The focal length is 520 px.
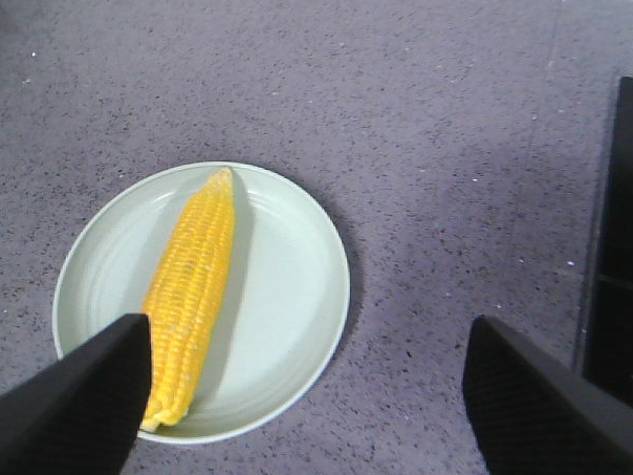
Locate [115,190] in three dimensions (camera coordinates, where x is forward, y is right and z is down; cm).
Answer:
(41.4, -16.0, -3.8)

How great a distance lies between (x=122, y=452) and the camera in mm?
105

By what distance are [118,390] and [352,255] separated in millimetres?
292

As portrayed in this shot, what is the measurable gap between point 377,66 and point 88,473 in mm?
435

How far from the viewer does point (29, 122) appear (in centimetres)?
44.5

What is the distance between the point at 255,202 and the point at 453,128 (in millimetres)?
180

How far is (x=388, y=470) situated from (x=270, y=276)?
0.146 m

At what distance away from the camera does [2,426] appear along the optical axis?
2.84 inches

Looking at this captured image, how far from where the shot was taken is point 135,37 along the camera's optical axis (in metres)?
0.488

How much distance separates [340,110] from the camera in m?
0.446

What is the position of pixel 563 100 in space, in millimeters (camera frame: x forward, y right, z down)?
(448, 212, -118)

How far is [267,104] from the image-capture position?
450 mm

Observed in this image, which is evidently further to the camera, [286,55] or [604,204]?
[286,55]

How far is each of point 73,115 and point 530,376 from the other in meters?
0.451

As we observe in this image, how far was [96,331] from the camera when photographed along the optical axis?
0.352 metres

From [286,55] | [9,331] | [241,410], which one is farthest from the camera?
[286,55]

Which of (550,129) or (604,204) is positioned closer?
(604,204)

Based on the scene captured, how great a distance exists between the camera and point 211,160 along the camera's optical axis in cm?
42.5

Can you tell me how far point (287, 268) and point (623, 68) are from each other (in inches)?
13.86

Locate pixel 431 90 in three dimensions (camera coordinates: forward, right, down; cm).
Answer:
(45.4, 10.1, -12.9)

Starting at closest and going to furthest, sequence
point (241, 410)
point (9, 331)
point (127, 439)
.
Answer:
1. point (127, 439)
2. point (241, 410)
3. point (9, 331)

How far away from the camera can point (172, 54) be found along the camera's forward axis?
1.567ft

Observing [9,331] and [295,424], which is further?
[9,331]
